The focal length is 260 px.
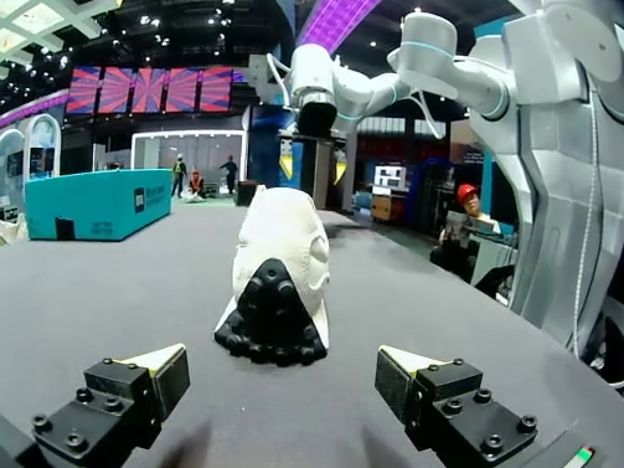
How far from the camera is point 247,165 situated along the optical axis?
624.2cm

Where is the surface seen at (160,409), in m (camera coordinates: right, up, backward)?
(-0.049, -0.057, -0.061)

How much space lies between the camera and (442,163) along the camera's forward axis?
4658 mm

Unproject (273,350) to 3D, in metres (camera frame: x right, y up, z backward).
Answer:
(-0.027, -0.082, -0.172)

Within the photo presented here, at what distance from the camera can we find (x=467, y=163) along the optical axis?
411.7cm

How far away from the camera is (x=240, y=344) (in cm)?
17.6

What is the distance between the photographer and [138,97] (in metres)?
4.266

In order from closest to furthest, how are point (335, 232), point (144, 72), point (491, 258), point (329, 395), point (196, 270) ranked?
point (329, 395) → point (196, 270) → point (335, 232) → point (491, 258) → point (144, 72)

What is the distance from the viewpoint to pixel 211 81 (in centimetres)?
500.4

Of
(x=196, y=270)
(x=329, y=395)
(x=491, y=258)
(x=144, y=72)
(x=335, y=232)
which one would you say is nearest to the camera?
(x=329, y=395)

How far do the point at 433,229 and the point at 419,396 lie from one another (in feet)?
17.822

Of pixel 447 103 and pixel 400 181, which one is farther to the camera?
pixel 400 181

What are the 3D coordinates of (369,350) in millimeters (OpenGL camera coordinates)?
(49, -97, -201)

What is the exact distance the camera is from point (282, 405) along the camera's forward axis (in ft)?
0.445

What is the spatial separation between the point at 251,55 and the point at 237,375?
254.91 inches

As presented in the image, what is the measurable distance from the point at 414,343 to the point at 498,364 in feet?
0.295

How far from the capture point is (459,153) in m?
4.253

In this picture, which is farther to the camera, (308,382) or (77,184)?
(77,184)

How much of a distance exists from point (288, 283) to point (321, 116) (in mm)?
385

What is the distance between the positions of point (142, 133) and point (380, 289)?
6439 millimetres

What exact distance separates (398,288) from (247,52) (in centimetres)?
632.9

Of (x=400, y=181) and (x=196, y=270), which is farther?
(x=400, y=181)

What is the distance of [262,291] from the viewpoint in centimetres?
15.8
